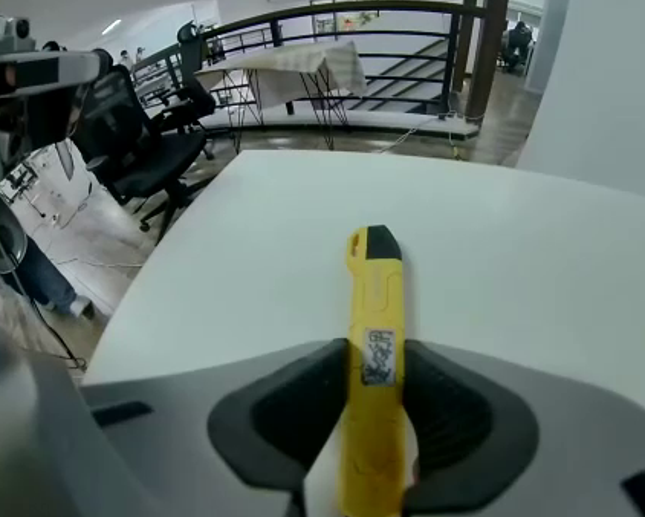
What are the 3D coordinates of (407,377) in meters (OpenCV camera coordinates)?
(0.036, 0.055, 0.096)

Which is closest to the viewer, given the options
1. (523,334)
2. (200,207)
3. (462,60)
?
(523,334)

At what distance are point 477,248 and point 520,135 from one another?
257.0 cm

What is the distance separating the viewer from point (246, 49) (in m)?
1.65

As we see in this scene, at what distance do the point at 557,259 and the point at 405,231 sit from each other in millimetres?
122

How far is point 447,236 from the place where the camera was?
153mm

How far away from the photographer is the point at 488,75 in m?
1.11

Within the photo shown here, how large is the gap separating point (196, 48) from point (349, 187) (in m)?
2.38

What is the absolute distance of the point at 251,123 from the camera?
213.3cm

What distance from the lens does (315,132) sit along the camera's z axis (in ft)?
6.47

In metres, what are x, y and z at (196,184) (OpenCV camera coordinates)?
(-0.877, -0.477, 1.491)

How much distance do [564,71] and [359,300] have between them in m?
0.79

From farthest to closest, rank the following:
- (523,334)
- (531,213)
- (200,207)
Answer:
(200,207), (531,213), (523,334)

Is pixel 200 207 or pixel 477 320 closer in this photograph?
pixel 477 320

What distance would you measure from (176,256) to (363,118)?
6.884 feet

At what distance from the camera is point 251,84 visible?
1.63 m

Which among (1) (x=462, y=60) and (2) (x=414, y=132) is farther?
(1) (x=462, y=60)

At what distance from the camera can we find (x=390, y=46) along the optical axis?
1.42 metres

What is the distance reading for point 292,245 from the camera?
7.05 inches

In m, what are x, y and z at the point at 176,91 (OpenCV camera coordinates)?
(-1.339, -1.359, 1.596)

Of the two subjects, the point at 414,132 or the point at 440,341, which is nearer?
the point at 440,341

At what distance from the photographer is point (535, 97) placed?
2.17 meters

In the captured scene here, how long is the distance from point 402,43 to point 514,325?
234.7 cm
